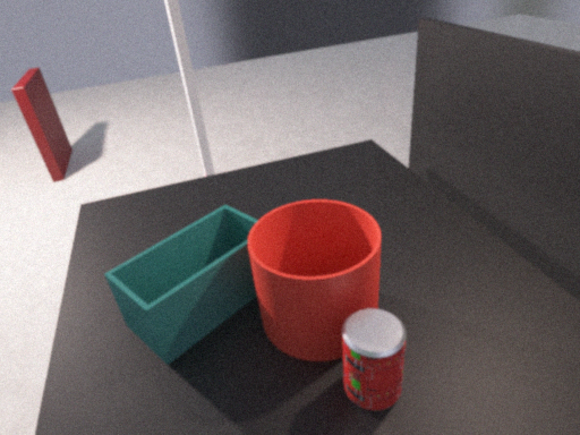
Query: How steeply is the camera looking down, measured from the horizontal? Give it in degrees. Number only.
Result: 33
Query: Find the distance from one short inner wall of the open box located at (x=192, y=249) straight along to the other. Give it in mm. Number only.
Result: 221
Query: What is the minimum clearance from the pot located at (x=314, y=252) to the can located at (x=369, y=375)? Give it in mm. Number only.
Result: 20
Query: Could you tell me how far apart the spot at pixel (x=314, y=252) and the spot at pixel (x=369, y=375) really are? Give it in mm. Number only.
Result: 263
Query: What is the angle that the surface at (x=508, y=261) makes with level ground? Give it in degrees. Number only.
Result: 0
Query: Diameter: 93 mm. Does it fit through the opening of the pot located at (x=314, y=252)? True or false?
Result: true
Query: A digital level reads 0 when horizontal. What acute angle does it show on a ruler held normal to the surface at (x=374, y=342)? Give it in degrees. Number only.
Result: 90
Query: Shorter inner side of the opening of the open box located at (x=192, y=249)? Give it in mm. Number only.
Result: 105
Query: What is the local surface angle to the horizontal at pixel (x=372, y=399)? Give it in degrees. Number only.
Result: 90
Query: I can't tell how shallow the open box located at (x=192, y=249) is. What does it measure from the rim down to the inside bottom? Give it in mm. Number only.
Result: 104
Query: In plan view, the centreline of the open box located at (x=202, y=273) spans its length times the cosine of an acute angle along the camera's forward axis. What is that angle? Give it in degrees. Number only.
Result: 47
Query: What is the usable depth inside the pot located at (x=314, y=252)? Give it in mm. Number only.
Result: 152
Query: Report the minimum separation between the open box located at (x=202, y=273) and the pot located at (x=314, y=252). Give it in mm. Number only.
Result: 19
